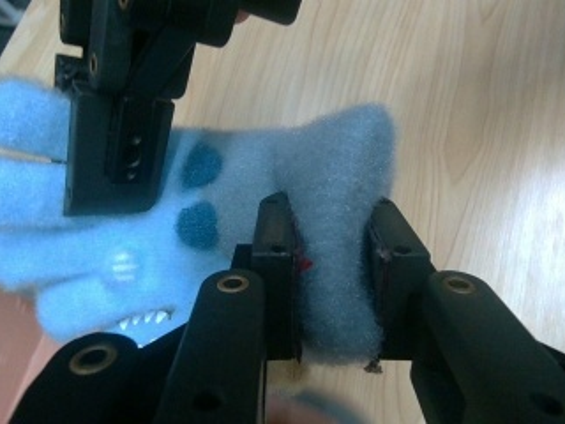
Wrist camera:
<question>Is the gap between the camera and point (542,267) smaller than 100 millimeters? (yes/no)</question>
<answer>no</answer>
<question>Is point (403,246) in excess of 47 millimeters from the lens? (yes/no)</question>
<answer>yes</answer>
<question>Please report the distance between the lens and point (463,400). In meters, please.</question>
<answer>0.056 meters</answer>
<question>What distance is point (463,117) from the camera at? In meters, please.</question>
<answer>0.252 meters</answer>
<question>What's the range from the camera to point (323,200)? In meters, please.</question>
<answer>0.083 meters</answer>
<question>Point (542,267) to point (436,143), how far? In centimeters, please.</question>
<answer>9.7 centimeters</answer>
